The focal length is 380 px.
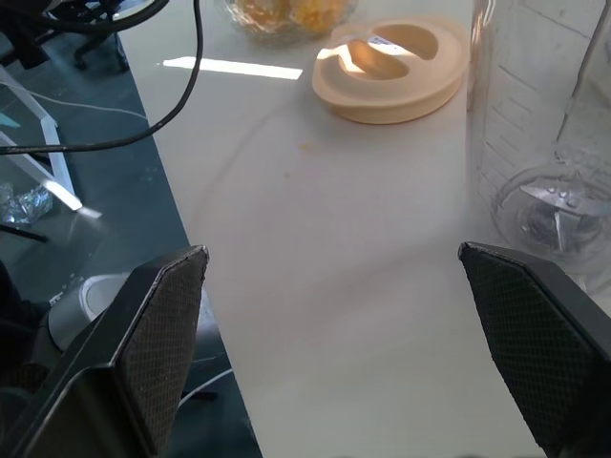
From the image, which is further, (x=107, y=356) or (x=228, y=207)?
(x=228, y=207)

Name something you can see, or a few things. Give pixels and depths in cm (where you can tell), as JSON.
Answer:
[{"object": "lid", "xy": [392, 64], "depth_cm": 30.7}, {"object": "shiny metal blade", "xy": [559, 200]}]

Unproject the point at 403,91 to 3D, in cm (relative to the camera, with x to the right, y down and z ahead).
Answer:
(7.8, -10.5, 28.9)

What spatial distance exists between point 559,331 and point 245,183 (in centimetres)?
26.5

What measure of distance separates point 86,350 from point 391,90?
285 mm

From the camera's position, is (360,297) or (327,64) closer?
(360,297)

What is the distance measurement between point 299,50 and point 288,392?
0.346 m

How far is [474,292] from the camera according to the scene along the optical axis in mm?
93

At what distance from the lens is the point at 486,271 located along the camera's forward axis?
0.286 feet

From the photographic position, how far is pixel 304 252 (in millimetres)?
255

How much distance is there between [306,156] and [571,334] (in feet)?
0.861

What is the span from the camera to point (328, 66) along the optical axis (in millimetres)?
331

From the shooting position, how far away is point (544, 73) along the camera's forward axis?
0.382 ft

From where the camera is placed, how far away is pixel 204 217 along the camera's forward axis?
297 mm

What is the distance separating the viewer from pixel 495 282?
8.3cm

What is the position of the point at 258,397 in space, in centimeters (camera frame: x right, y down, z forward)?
(-2.4, 9.3, 20.5)

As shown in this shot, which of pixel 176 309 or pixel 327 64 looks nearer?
pixel 176 309

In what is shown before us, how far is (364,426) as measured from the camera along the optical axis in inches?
7.21
